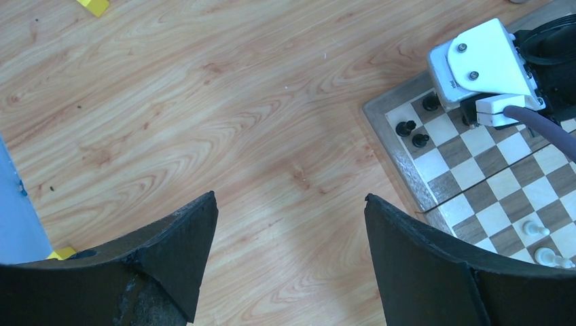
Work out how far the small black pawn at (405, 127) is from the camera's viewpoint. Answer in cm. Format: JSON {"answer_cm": 33.1}
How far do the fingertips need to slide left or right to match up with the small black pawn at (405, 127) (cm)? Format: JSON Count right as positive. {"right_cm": 12.7}
